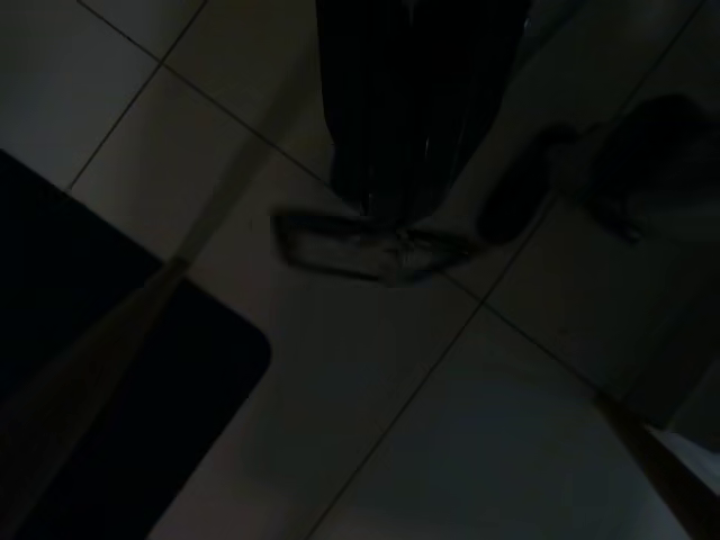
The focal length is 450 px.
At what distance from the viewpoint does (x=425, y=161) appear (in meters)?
0.077

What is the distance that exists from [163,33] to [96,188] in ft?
0.816

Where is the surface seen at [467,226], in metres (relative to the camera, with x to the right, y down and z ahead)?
(0.160, -0.078, 0.680)

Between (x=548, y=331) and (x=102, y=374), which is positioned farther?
(x=548, y=331)

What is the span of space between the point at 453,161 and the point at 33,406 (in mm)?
308

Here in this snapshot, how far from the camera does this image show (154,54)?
0.649 metres

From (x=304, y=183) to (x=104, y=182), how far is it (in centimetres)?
29.8

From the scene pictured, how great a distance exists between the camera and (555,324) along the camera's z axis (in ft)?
2.300

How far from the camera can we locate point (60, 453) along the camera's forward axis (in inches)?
10.77

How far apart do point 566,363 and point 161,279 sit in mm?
607

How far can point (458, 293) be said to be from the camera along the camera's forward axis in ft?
2.270

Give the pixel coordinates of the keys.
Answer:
(366, 251)

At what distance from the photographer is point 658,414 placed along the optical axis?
2.074 ft

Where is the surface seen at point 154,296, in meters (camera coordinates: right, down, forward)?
(-0.229, 0.020, 0.493)

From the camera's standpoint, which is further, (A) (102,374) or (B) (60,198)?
(B) (60,198)

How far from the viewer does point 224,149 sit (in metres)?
0.661

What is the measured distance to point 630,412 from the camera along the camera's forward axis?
675 millimetres
